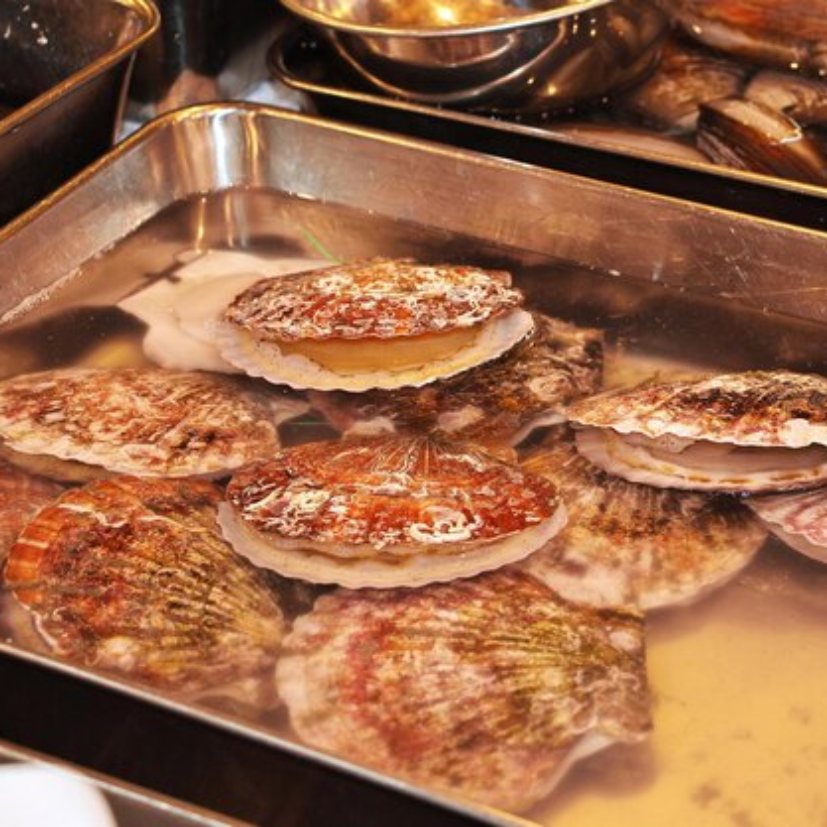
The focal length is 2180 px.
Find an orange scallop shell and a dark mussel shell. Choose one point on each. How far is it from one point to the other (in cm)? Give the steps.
Orange scallop shell: at (387, 496), depth: about 72.7 cm
Dark mussel shell: at (762, 141), depth: about 95.4 cm
Gap in the image plane: about 21.1 cm
Depth gap = 95.4 - 72.7 = 22.7 cm
Straight-line distance = sqrt(gap in the image plane^2 + depth gap^2) = sqrt(21.1^2 + 22.7^2) = 31.0 cm
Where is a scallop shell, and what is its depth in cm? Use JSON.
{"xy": [465, 683], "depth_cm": 69.1}
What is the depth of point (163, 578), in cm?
72.3
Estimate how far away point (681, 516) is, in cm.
76.7
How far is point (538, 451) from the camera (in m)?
0.796
